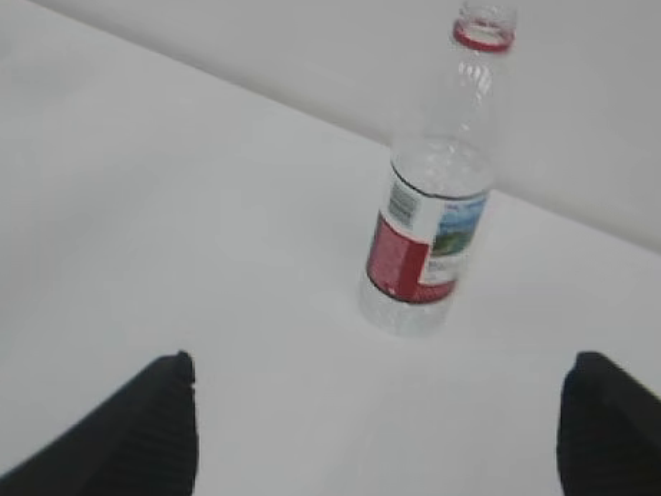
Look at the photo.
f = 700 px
> How far does the camera sit from the bottle at (x=435, y=194)? Measure in inches.
Approximately 15.4 inches
> Which sits in front relative to the camera, the spot at pixel (x=88, y=3) or the spot at pixel (x=304, y=453)?
The spot at pixel (x=304, y=453)
> How far is the spot at pixel (x=384, y=258) from where the picture was taken? Measure in inches.
Approximately 17.2 inches
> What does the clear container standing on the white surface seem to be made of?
Clear plastic
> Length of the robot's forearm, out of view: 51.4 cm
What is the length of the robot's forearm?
51.4 cm
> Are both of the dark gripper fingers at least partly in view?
Yes, both are.
> Estimate the camera's range to the spot at pixel (x=630, y=131). Measure in inches.
Approximately 21.8 inches
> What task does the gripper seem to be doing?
It seems to be approaching a bottle, perhaps to pick it up.
